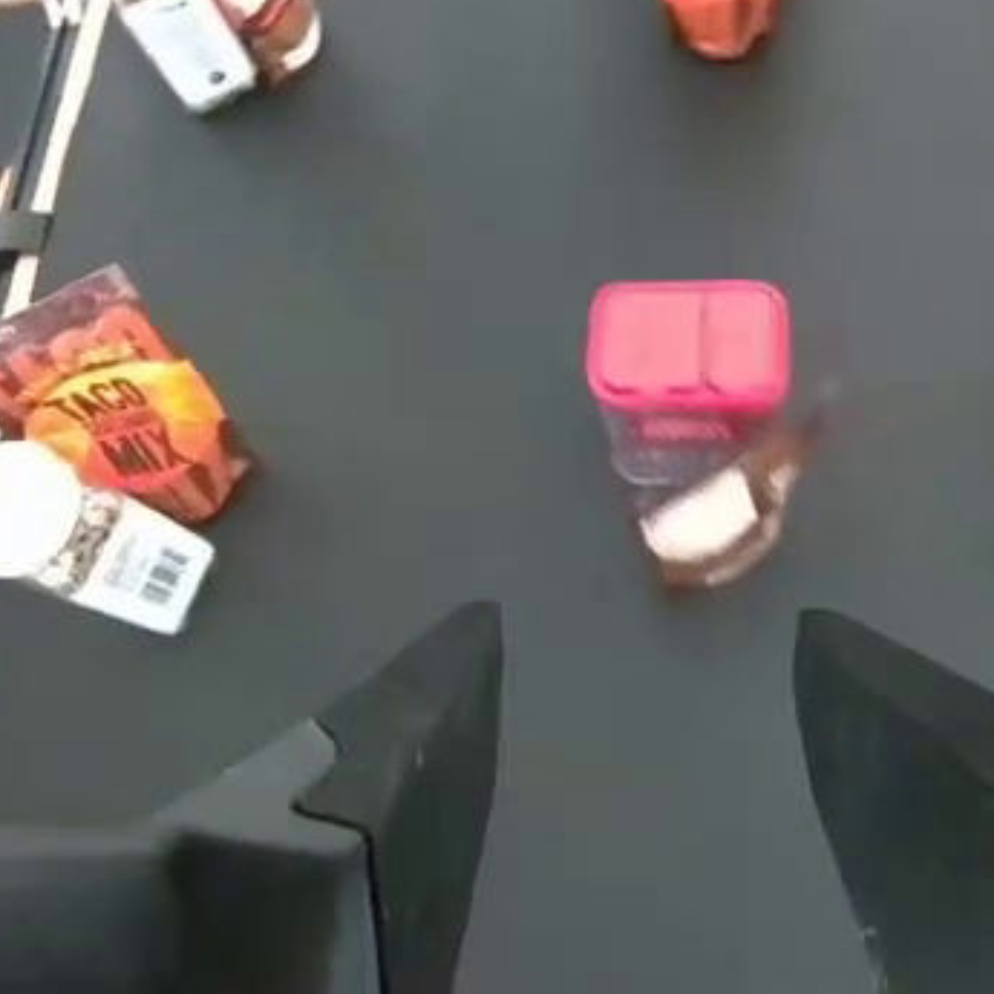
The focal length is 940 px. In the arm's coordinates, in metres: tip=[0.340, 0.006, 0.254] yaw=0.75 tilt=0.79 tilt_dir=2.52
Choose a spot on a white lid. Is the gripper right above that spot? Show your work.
White lid: pixel (10, 502)
Where the gripper would land: (733, 808)
Offset right in the picture ~ -0.232 m
Offset up in the picture ~ 0.092 m
Picture right, in the arm's axes = (cos(yaw), sin(yaw)) = (cos(0.75), sin(0.75)) = (0.732, 0.682)
Picture up, in the arm's axes = (-sin(yaw), cos(yaw)) = (-0.682, 0.732)
Move = offset right * picture right + offset up * picture up = -0.232 * (0.732, 0.682) + 0.092 * (-0.682, 0.732) = (-0.233, -0.091) m
New position = tip + move = (0.340, 0.006) + (-0.233, -0.091) = (0.107, -0.085) m
Distance to move = sqrt((-0.233)**2 + (-0.091)**2) = 0.250 m
Lined up (within 0.02 m)? 0.250 >= 0.02, so no
